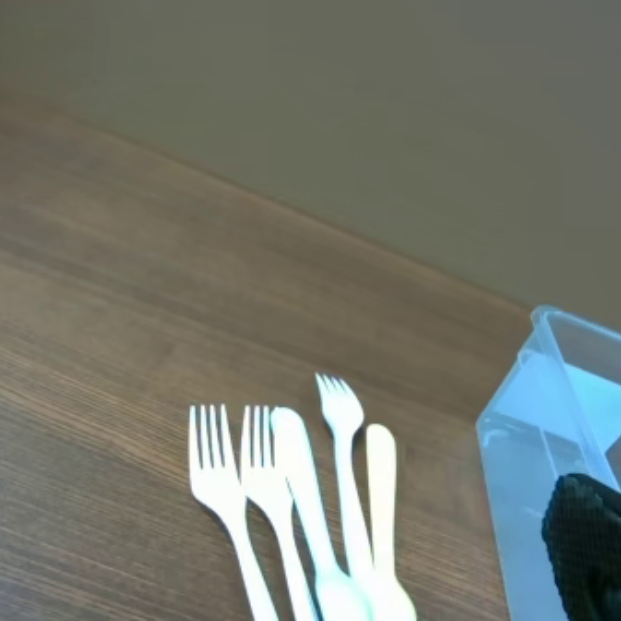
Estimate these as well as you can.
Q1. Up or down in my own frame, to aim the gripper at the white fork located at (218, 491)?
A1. Down.

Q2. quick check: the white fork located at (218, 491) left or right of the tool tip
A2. Left.

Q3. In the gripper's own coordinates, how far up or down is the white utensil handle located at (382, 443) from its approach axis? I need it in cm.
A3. 17.5 centimetres down.

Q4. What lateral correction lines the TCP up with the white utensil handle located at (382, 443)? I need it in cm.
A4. 6.9 centimetres right.

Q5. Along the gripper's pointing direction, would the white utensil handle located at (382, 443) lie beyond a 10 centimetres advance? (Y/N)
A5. Y.

